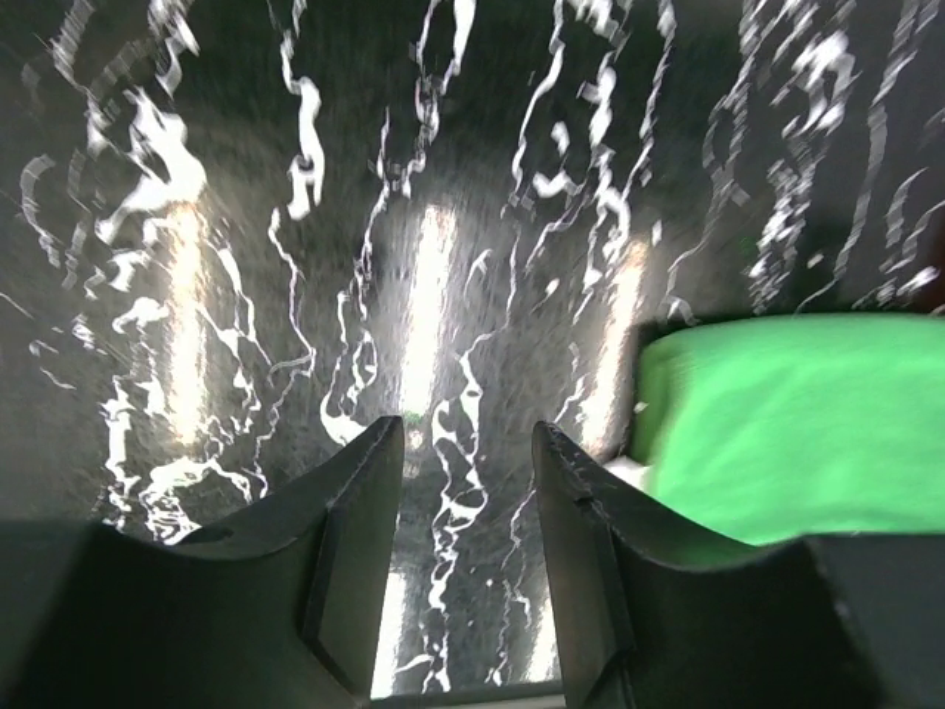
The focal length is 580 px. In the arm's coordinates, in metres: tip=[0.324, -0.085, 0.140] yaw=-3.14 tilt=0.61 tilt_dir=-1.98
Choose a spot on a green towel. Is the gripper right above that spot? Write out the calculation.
Green towel: pixel (786, 427)
Spot straight below the gripper: (395, 317)
Error right in the image ≈ 0.213 m
Error up in the image ≈ -0.068 m
Image right, in the arm's axes = (cos(yaw), sin(yaw)) = (cos(-3.14), sin(-3.14)) = (-1.000, -0.002)
Image up, in the arm's axes = (-sin(yaw), cos(yaw)) = (0.002, -1.000)
Move = error right × image right + error up × image up = 0.213 × (-1.000, -0.002) + (-0.068) × (0.002, -1.000) = (-0.213, 0.068) m
New position = tip + move = (0.324, -0.085) + (-0.213, 0.068) = (0.111, -0.017) m
Length of the move = √((-0.213)² + 0.068²) = 0.224 m
Lined up (within 0.02 m)? 0.224 ≥ 0.02, so no
